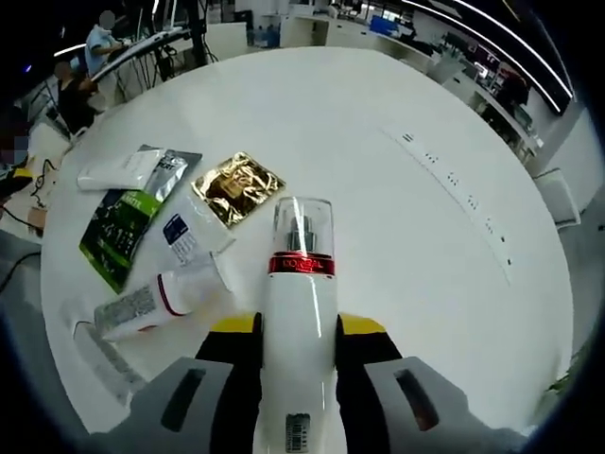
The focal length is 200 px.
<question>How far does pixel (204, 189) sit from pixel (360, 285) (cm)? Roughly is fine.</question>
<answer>about 15 centimetres</answer>
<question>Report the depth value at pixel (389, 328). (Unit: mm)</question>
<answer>about 124 millimetres</answer>
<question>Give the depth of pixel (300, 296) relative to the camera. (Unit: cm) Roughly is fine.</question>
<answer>about 10 centimetres</answer>
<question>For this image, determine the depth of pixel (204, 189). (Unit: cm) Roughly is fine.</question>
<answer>about 17 centimetres</answer>
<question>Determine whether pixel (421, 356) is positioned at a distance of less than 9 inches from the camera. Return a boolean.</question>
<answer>true</answer>
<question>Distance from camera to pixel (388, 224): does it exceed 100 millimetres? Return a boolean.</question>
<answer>true</answer>
